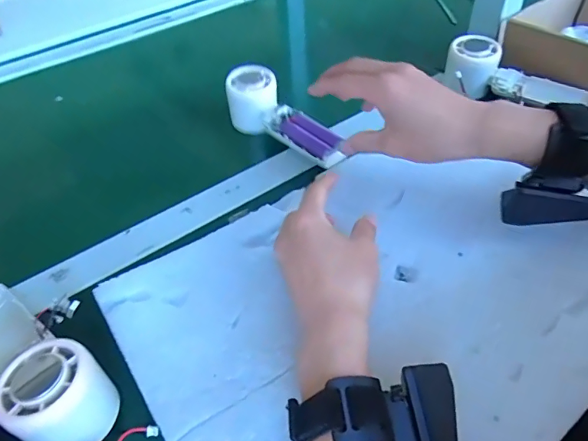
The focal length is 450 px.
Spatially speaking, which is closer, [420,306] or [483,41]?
[420,306]

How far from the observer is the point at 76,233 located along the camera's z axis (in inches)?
36.98

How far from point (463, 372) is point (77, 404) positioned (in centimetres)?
24.5

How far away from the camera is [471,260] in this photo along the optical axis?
0.367 m

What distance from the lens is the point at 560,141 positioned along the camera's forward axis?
0.321 m

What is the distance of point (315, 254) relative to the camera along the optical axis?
29.8cm

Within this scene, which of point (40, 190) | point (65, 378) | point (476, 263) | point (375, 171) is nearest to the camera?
point (65, 378)

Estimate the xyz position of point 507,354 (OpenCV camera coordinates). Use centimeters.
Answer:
(14.6, 9.2, 30.9)

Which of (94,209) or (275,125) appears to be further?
(94,209)

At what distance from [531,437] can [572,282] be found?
13.1 cm

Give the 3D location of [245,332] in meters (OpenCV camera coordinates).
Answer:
(-0.036, 0.083, 0.333)

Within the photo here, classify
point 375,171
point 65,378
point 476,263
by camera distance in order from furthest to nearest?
point 375,171 > point 476,263 > point 65,378

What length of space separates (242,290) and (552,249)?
0.826 feet

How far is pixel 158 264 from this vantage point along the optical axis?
0.373 metres

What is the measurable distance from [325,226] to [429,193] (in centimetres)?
15.4

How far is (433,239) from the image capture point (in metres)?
0.388

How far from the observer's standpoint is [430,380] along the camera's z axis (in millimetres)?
263

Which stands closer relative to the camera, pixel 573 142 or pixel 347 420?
pixel 347 420

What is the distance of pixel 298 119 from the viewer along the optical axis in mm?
481

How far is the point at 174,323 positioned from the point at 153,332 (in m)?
0.016

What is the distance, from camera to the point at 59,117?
0.839 metres

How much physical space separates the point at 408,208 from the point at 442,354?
14.8 centimetres

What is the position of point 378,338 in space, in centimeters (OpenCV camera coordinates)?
(6.1, 8.5, 32.3)
